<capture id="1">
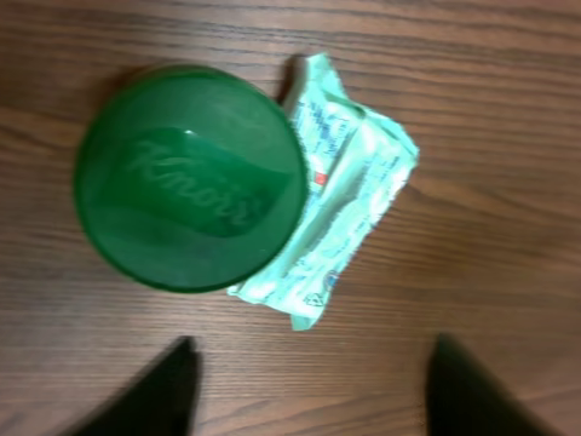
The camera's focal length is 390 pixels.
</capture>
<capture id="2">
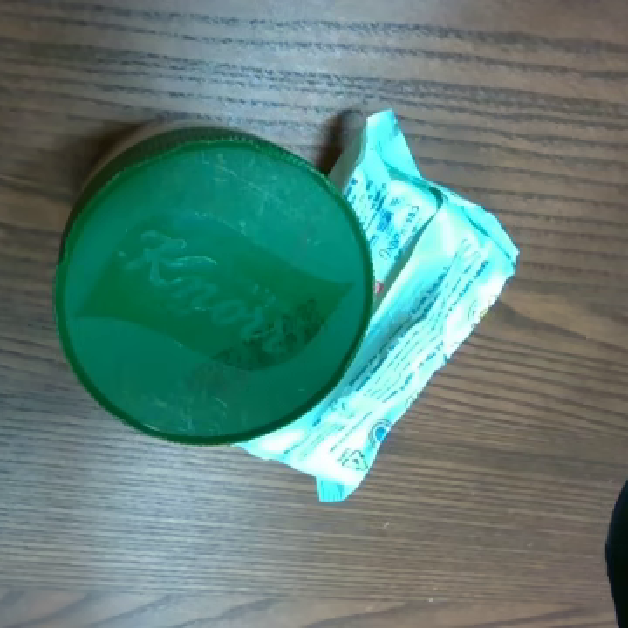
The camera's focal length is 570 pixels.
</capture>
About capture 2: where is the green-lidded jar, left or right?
left
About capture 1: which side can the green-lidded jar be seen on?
left
